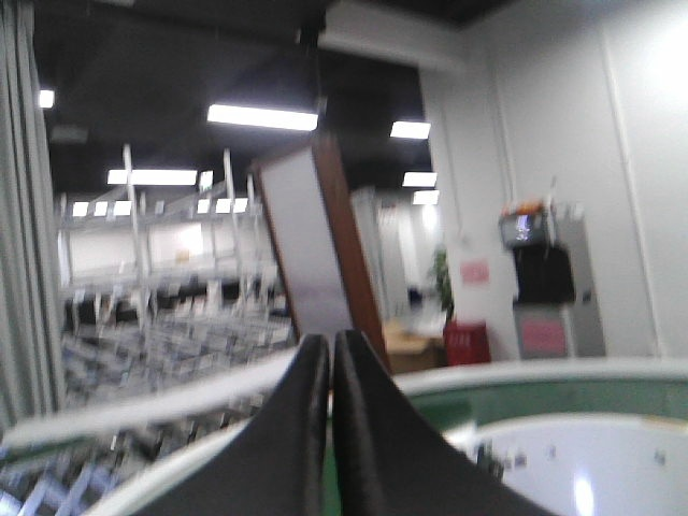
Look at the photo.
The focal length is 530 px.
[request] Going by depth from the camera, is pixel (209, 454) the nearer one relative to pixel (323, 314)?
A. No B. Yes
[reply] B
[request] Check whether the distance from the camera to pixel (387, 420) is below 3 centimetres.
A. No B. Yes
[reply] A
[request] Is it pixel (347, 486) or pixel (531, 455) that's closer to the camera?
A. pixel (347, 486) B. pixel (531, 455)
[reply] A
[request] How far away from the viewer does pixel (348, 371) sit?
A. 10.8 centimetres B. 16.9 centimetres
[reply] A
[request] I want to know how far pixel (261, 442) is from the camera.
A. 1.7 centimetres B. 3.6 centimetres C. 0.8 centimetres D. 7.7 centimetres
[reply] D
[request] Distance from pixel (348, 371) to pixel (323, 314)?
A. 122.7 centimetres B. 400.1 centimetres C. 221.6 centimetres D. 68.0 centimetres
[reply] C
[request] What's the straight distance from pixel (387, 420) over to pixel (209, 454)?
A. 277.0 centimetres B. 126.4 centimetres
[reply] B
